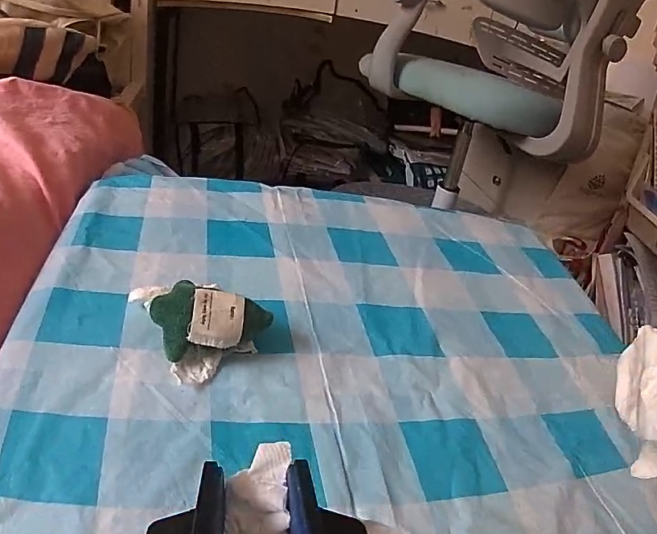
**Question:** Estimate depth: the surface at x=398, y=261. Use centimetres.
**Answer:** 43.6 centimetres.

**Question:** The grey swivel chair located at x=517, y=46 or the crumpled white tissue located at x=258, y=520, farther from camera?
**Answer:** The grey swivel chair.

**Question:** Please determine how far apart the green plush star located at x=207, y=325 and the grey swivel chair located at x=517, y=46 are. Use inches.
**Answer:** 28.8 inches.

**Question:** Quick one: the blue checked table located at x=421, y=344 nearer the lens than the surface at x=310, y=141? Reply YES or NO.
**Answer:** YES.

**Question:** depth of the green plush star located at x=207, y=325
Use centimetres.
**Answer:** 27.7 centimetres.

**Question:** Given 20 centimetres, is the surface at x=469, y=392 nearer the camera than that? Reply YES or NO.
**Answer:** NO.

